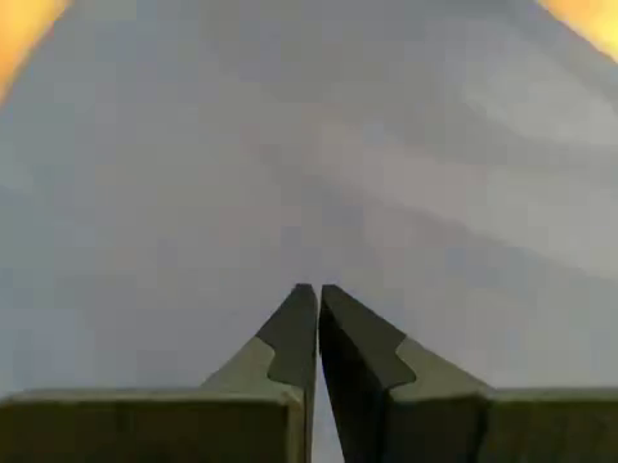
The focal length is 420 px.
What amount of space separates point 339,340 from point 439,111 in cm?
10.9

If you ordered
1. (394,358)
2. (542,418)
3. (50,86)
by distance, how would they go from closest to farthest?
(542,418) → (394,358) → (50,86)

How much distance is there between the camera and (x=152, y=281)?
0.151 m

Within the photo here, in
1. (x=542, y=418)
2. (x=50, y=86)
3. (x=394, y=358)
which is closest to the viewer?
(x=542, y=418)

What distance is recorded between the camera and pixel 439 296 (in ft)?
0.521

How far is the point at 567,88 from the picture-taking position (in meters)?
0.162

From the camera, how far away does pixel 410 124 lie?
0.157 meters

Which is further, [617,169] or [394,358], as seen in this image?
[617,169]

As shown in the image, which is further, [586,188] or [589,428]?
[586,188]

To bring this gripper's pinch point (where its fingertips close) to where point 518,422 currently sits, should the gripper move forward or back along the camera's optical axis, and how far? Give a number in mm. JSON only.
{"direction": "back", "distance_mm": 75}

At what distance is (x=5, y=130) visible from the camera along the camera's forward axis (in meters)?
0.147

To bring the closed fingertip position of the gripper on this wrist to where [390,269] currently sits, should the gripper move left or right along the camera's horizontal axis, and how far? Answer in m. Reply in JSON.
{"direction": "right", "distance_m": 0.027}

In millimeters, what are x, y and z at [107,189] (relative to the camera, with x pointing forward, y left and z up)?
(150, 75, 16)

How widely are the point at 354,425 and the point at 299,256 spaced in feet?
0.280

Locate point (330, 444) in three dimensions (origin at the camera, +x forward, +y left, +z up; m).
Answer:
(0.157, -0.008, -0.080)

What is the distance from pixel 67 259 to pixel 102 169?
3.6 cm

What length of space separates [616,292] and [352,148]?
114 mm

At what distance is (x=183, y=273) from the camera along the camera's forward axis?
152 millimetres

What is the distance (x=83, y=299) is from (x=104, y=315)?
0.010m

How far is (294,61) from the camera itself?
15.4 cm

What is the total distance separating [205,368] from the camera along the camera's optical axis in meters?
0.153

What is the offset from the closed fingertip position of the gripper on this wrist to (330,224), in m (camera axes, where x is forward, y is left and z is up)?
(0.046, -0.004, 0.022)

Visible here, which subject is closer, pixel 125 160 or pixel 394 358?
pixel 394 358

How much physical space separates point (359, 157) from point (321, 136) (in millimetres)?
16

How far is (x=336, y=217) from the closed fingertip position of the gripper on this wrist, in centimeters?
5.2

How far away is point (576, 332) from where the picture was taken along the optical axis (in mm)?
163

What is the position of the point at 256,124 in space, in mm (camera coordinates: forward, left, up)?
(153, 19, 40)
